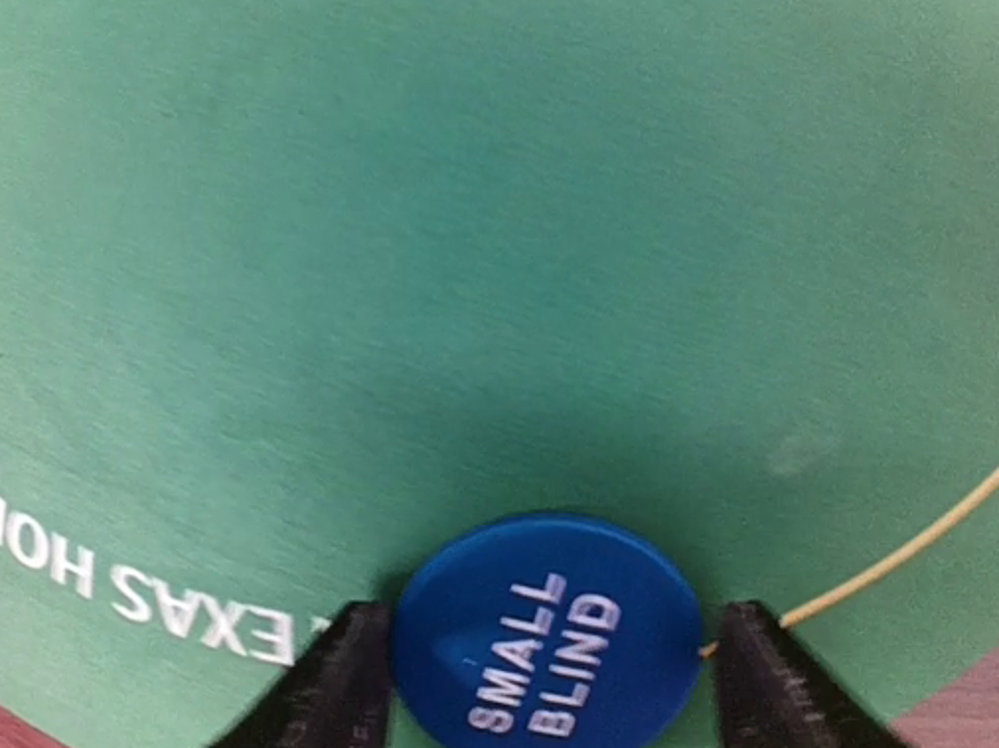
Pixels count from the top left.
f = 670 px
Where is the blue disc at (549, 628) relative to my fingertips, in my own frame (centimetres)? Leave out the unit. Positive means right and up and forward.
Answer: [-0.1, 0.5, -0.1]
